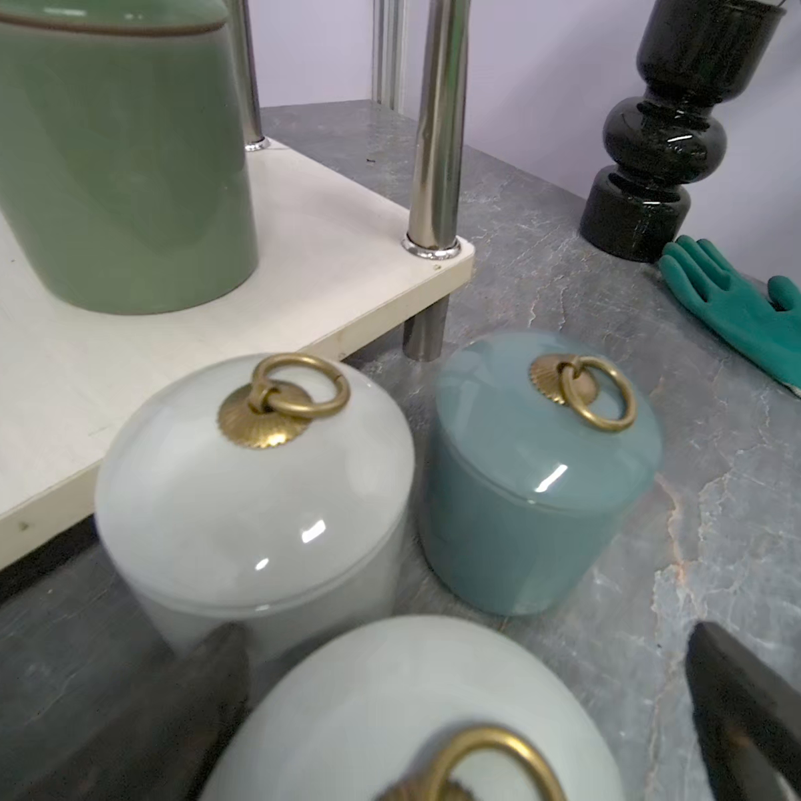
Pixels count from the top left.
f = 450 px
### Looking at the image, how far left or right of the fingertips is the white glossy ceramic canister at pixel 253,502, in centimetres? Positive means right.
-4.3

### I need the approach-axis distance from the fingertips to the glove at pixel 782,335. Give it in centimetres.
26.3

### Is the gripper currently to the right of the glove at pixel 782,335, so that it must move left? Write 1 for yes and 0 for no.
0

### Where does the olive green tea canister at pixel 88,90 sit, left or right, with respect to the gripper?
left

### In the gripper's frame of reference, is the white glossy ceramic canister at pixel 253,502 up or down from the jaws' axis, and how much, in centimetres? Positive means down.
-2.7

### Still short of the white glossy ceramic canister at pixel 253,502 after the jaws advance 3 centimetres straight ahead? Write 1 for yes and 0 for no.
0

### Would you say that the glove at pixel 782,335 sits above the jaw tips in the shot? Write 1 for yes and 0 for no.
1

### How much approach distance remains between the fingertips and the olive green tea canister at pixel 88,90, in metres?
0.080

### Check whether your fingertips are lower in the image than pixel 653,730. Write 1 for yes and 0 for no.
0

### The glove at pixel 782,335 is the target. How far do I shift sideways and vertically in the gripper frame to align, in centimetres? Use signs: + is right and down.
(24.9, 2.9)

